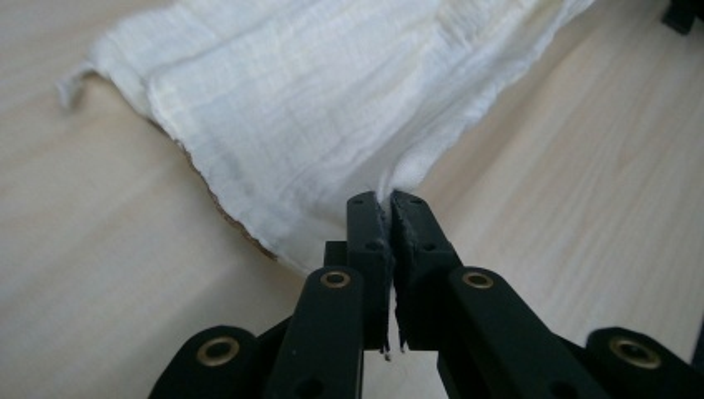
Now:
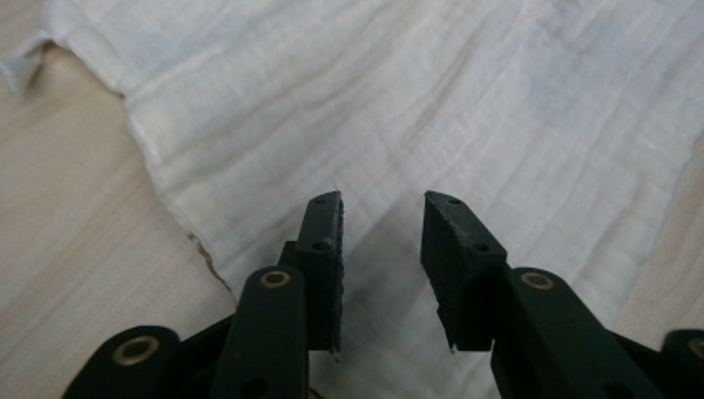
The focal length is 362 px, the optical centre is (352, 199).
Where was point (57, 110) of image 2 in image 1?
[92, 125]
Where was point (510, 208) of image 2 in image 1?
hidden
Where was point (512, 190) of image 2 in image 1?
hidden
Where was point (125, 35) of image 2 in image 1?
[155, 74]
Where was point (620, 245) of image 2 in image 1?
hidden
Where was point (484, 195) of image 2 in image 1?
hidden
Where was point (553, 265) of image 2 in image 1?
hidden
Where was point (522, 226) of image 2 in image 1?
hidden
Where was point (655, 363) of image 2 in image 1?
on the gripper
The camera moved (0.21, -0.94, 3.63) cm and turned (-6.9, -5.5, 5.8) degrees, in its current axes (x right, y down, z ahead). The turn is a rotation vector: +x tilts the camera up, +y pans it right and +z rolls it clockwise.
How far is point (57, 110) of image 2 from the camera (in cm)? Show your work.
In image 1: (92, 125)
Lens distortion: small
Corrected for the turn = (92, 125) rotated by (6.9, 5.5, -5.8) degrees = (127, 109)
Disparity in x = 127 - 57 = 70 px
Pixels from centre = 127 - 352 = -225 px
Depth = (focal length * move right - pixels from centre * move ahead) / disparity = (362 * 0.21 - (-225) * 3.63) / 70 = (76.02 - (-816.75)) / 70 = 892.77 / 70 = 12.8 cm
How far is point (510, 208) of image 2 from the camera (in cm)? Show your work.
In image 1: hidden, so can't triangulate
Estimated depth: about 12.5 cm
